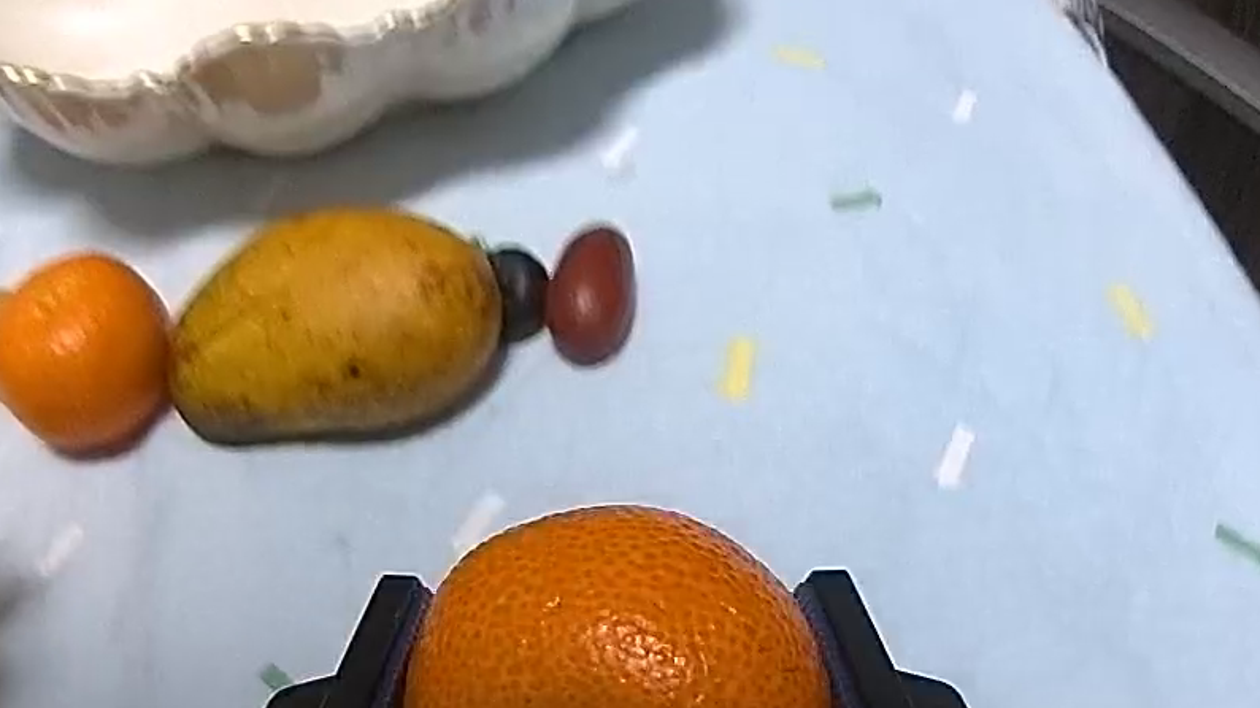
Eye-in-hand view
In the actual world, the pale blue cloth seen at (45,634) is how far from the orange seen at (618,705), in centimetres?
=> 15.7 centimetres
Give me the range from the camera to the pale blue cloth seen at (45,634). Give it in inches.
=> 7.0 inches
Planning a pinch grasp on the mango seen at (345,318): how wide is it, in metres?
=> 0.047 metres
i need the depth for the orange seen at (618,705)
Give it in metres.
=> 0.084 metres
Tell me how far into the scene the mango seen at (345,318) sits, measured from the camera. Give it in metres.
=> 0.186 metres
